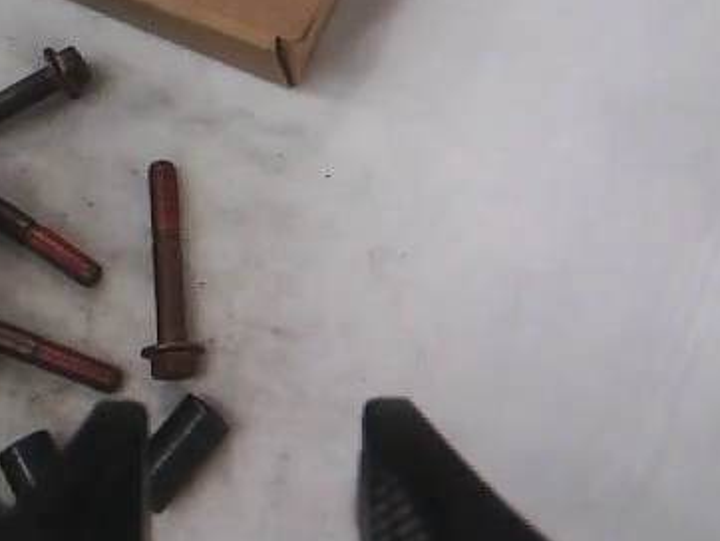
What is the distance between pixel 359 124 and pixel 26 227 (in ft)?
0.392

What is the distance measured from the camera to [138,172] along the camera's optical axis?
33.4cm

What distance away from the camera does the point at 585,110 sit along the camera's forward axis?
0.334 meters

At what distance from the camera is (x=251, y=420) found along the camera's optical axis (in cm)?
31.8

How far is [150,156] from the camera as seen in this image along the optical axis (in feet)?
1.100

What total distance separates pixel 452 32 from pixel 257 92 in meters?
0.071

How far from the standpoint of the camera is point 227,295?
1.068 ft

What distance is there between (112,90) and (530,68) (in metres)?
0.147

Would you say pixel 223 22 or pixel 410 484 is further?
pixel 223 22

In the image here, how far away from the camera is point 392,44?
1.117ft

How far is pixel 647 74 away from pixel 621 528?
14.6 centimetres

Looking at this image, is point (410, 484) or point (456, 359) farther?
point (456, 359)

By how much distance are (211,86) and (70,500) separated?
0.266 m

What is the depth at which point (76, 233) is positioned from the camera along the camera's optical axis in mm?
331

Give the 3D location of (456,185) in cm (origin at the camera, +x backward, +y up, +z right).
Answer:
(-33.0, 2.9, 3.2)

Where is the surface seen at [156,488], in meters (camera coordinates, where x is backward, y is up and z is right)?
(-0.303, -0.067, -0.063)

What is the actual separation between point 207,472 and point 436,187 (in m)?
0.120

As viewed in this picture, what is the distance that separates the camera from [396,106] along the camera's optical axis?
336 millimetres

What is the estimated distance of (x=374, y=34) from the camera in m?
0.341

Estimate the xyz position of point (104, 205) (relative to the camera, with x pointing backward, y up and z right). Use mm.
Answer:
(-332, 22, -89)
